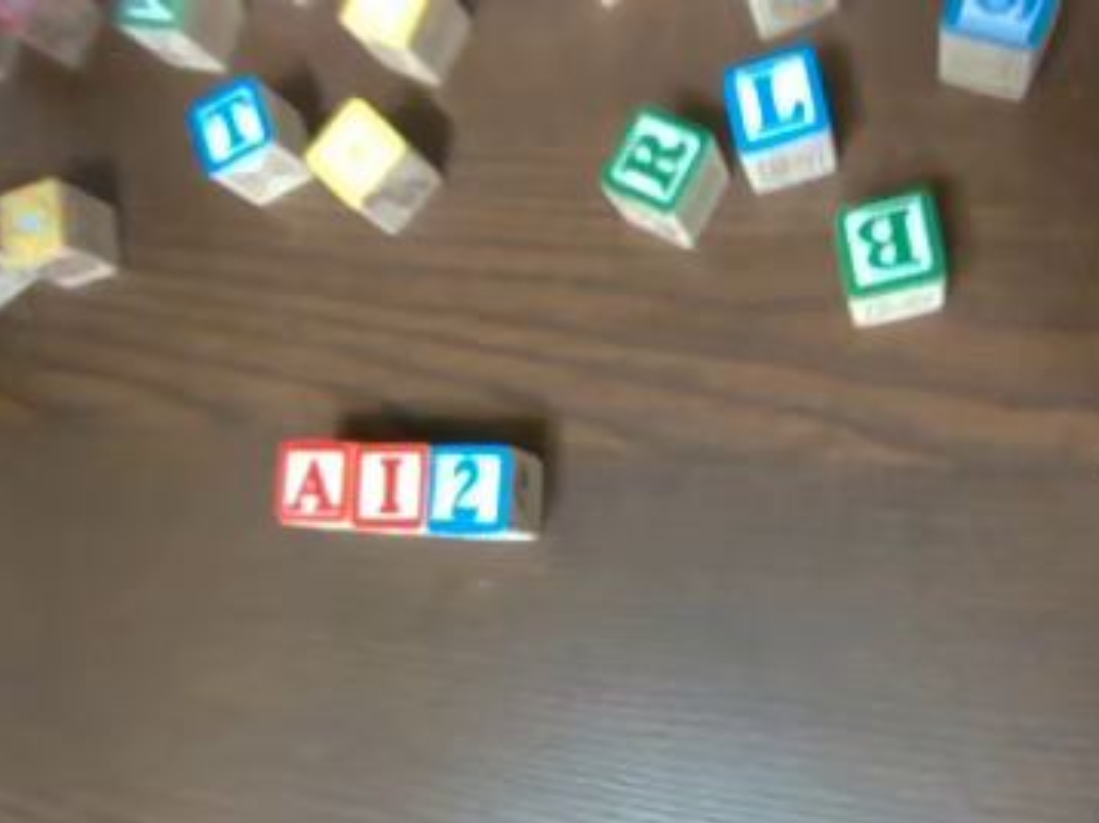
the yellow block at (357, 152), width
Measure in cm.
3.0 cm.
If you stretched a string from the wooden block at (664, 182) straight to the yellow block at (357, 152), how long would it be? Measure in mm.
117 mm.
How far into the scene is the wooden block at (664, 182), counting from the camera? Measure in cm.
32.7 cm.
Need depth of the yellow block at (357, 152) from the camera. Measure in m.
0.357 m.
